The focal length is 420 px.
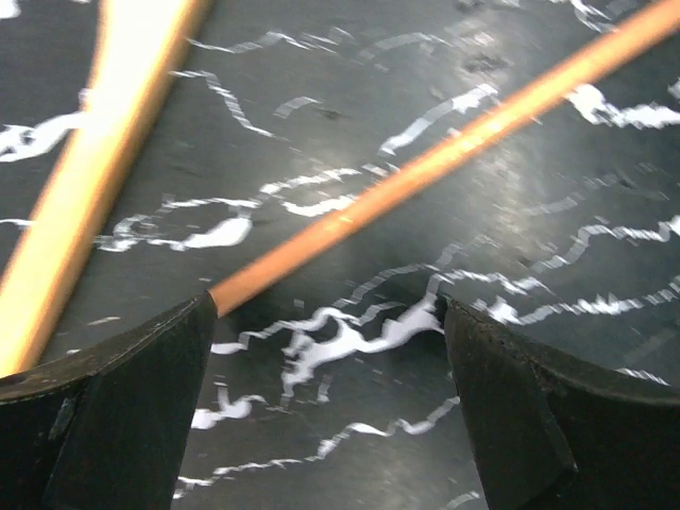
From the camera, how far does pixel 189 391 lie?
12.7cm

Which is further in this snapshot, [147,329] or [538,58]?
[538,58]

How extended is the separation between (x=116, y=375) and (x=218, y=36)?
0.126 metres

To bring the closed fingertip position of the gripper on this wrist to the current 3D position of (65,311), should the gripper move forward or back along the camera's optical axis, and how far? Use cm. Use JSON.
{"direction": "forward", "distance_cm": 1.9}

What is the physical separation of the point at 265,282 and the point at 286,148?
0.167ft

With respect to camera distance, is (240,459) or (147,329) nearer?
(147,329)

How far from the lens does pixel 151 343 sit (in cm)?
10.1

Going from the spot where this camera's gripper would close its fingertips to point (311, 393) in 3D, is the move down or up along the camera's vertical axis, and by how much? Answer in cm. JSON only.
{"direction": "down", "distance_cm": 3.4}

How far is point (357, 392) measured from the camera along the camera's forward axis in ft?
0.526

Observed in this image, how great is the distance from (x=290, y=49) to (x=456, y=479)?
174 millimetres

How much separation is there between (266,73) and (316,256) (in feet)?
0.229

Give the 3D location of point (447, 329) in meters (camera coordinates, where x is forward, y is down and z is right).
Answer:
(0.148, 0.026, 0.041)

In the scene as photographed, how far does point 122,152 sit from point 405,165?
10.5 cm

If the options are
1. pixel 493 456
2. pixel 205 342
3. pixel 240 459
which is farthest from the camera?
pixel 240 459

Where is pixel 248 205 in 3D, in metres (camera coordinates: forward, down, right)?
(0.158, -0.020, -0.032)

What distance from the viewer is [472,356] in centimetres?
12.1

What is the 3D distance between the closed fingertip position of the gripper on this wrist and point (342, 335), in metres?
0.015

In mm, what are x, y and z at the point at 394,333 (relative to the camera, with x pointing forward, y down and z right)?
(157, 28, 23)

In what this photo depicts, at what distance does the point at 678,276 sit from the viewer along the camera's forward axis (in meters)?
0.146

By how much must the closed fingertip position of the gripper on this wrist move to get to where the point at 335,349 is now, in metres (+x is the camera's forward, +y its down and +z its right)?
(0.010, 0.016, 0.003)

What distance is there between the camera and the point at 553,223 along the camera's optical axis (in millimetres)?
149

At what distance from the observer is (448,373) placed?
15.7 centimetres

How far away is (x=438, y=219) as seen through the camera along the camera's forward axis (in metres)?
0.152

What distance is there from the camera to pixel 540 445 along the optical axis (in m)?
0.081

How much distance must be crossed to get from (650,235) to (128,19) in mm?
204

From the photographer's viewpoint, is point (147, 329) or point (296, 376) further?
point (296, 376)

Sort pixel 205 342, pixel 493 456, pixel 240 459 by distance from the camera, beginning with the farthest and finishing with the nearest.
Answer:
pixel 240 459
pixel 205 342
pixel 493 456
